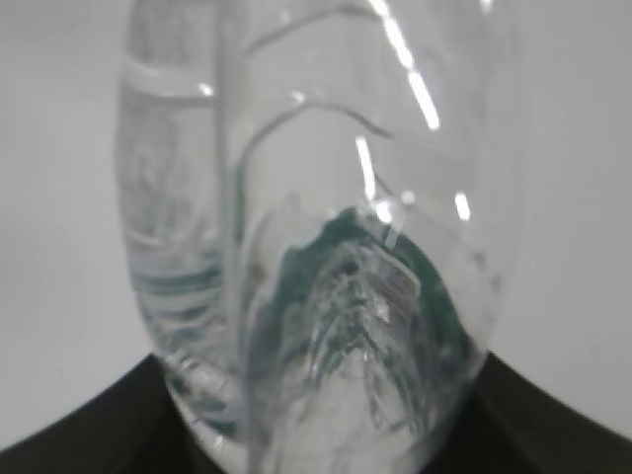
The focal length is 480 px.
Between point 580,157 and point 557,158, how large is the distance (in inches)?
0.58

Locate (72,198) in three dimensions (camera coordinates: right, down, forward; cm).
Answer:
(-19.9, -1.6, 39.6)

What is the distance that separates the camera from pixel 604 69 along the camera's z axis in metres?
0.341

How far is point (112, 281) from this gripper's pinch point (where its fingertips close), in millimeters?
366

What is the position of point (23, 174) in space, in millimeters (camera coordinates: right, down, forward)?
(-216, -33, 358)

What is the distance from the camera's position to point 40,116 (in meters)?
0.360

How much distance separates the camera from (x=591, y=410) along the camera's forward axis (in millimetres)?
335

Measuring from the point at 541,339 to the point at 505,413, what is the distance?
1.006 ft

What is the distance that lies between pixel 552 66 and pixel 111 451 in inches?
14.68

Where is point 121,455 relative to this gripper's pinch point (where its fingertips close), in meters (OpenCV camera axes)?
(-0.024, 0.005, -0.059)

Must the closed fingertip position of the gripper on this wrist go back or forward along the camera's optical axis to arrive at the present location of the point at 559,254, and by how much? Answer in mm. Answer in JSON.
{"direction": "forward", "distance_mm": 224}

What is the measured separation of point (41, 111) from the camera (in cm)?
36.0

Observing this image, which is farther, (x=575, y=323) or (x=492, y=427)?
(x=575, y=323)

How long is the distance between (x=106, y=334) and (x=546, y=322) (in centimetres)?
36.4

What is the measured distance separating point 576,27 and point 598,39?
0.057ft

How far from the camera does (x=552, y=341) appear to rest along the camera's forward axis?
0.344 m

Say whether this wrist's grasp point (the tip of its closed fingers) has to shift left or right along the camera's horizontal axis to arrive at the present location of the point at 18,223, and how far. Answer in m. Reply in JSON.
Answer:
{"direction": "left", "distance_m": 0.222}

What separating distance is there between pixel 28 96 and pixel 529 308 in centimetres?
38.8

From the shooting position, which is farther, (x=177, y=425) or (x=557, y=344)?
(x=557, y=344)

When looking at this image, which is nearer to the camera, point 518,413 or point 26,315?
point 518,413

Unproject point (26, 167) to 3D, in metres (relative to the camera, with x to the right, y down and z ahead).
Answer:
(-0.214, -0.038, 0.359)

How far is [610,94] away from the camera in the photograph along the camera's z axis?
0.340 metres

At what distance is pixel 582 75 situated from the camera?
0.344 metres

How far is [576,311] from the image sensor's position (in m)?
0.342

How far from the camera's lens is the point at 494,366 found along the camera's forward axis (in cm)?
8.6
